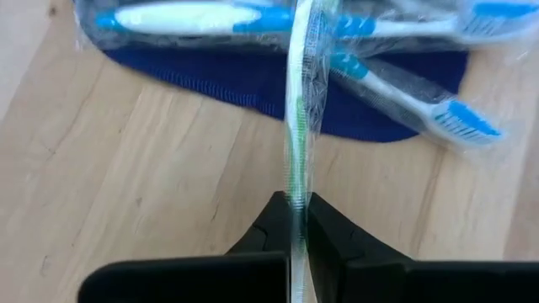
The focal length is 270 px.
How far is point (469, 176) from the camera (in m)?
0.138
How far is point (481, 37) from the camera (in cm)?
12.0
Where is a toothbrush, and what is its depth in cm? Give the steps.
Position in the image: (450, 119)
Edge pixels: (331, 58), (496, 141)
Apparent size = √((496 - 331)² + (141 - 58)²) = 185 px
Actual size ≈ 8.5 cm
Depth = focal length × actual size / apparent size = 270 × 8.5 / 185 = 12.4 cm
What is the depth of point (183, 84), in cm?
12.3
